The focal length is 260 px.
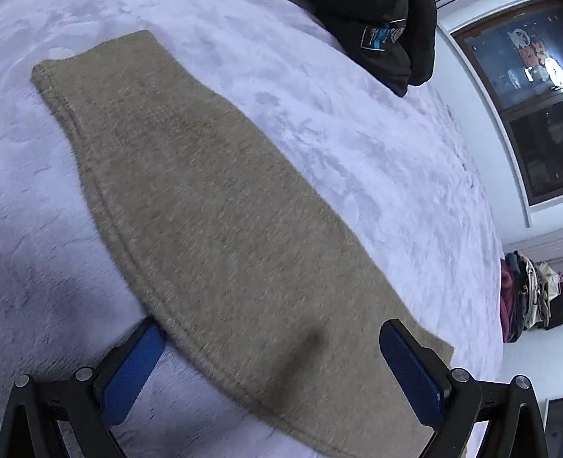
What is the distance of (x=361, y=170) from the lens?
0.189 m

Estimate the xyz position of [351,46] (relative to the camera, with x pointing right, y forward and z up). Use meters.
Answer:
(0.109, 0.306, 0.278)

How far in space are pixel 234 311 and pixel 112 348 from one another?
0.161 feet

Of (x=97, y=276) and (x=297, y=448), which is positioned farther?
(x=297, y=448)

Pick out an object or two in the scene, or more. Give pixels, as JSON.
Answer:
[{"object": "cuff", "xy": [48, 81]}]

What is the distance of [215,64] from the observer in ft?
0.422

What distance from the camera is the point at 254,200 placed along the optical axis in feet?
0.381

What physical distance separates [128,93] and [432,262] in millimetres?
288

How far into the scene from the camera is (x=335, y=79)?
223 millimetres

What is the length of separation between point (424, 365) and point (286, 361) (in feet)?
0.196

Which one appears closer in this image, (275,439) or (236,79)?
(275,439)

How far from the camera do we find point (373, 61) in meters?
0.316

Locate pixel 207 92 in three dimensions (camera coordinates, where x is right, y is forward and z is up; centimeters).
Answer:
(-3.8, 11.8, 7.3)

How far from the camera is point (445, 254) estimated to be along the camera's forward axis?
0.270 meters

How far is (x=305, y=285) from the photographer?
12.0 cm

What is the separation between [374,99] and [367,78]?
1.89 inches

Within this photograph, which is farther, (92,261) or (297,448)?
(297,448)

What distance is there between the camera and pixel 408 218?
22.0 centimetres
